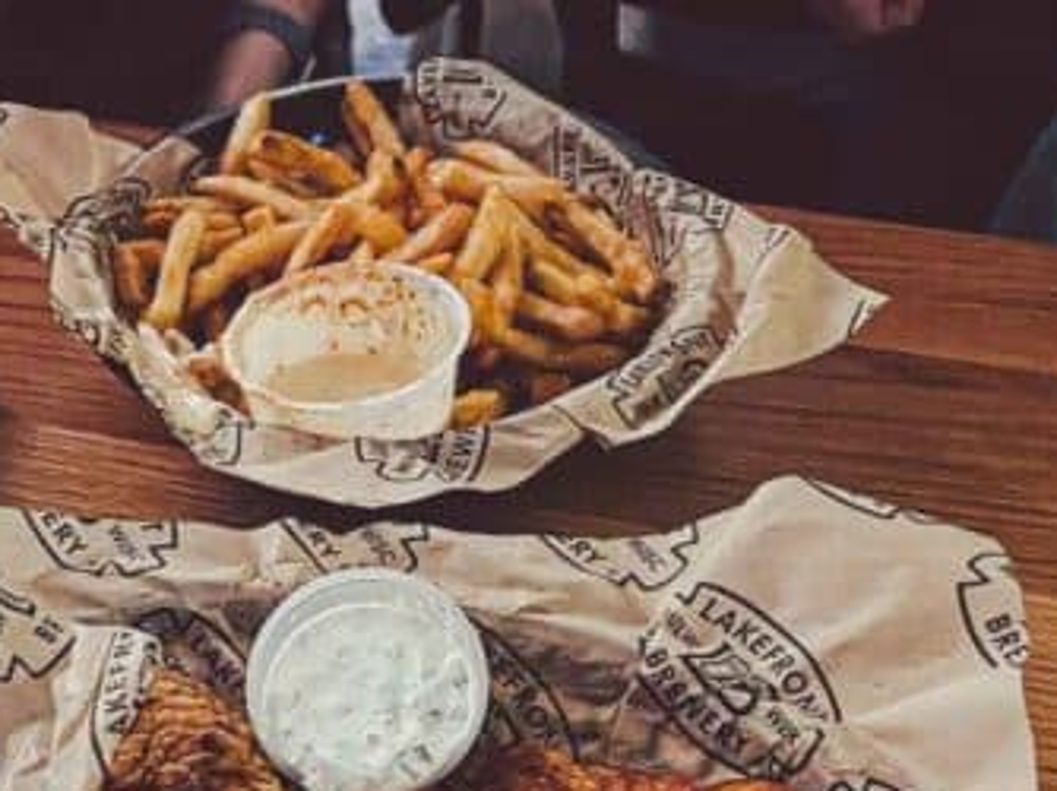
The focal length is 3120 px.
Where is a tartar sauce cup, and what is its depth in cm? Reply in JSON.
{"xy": [365, 688], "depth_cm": 78.6}
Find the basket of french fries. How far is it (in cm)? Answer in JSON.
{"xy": [416, 207], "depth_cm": 102.6}
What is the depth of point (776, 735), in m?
0.783
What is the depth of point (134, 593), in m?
0.818
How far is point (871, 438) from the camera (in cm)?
94.8
